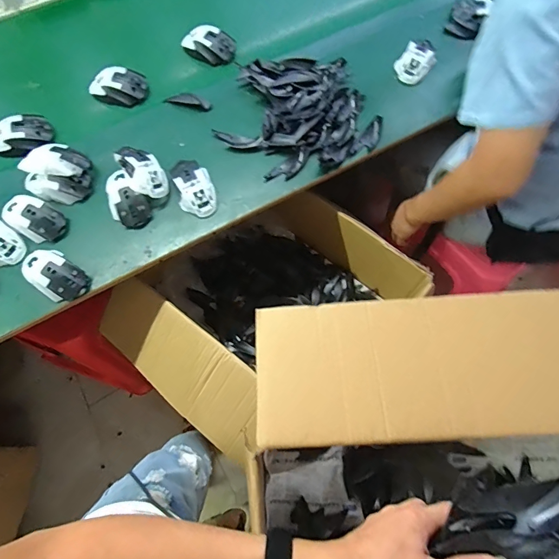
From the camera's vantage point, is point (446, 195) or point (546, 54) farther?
point (446, 195)

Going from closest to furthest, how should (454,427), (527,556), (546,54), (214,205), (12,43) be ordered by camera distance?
(527,556), (454,427), (546,54), (214,205), (12,43)

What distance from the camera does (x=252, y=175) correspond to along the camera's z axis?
2.414 feet

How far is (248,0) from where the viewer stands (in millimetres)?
1077

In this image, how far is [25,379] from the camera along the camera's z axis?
126.0cm

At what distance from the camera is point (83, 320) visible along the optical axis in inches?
35.00

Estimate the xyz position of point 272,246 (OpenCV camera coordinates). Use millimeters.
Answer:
(-19, -86, 1014)

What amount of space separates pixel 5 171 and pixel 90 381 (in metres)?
0.82

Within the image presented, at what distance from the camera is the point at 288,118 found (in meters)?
0.74

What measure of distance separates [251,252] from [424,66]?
1.857 feet

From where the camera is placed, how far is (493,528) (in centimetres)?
31.1

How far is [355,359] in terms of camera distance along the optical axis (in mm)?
494

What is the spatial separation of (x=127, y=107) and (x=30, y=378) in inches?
38.37

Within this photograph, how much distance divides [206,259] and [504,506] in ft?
2.61

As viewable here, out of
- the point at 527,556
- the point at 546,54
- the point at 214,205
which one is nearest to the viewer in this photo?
the point at 527,556

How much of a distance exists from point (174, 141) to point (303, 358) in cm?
51.0

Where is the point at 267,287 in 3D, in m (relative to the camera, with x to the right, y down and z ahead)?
(-0.031, 0.020, 0.986)

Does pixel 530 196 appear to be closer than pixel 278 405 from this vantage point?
No

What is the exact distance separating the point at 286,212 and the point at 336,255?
17.4cm

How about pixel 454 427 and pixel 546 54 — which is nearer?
pixel 454 427

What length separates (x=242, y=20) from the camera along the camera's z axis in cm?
109.0

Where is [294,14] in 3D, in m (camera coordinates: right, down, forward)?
(0.044, -0.764, 1.113)

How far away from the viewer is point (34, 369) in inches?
50.01
